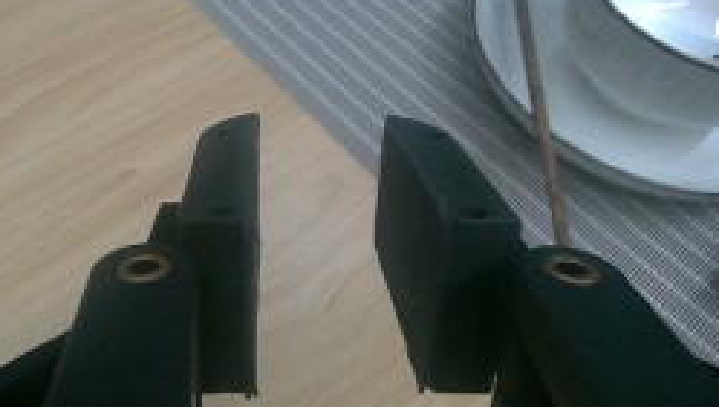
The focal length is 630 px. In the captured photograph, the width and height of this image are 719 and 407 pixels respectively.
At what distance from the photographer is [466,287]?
81 mm

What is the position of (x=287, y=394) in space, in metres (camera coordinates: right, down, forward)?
(-0.028, 0.071, 0.238)

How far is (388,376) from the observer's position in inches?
9.80

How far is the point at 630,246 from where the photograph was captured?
11.69 inches

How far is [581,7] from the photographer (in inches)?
11.40

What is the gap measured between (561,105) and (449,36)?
7.2cm

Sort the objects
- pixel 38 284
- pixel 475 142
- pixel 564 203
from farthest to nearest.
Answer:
pixel 475 142 > pixel 564 203 > pixel 38 284

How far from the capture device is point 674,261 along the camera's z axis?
0.973 feet

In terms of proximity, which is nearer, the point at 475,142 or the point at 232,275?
the point at 232,275

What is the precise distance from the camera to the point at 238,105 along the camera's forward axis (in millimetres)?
305

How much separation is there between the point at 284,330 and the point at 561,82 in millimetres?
193

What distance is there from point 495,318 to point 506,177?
0.23m

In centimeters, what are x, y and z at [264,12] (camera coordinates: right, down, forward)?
(-5.4, -10.7, 34.2)

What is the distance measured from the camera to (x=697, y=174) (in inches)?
12.34

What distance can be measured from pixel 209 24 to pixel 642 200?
0.23 m

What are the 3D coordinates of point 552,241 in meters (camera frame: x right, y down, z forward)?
(0.083, 0.016, 0.292)

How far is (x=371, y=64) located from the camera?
1.093ft

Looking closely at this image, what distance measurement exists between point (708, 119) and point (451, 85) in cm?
11.2

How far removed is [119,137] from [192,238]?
23.3 centimetres

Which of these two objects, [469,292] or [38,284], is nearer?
[469,292]

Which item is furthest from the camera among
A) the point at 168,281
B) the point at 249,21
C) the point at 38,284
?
the point at 249,21

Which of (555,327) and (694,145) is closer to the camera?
(555,327)

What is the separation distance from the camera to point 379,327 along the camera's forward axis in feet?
0.85
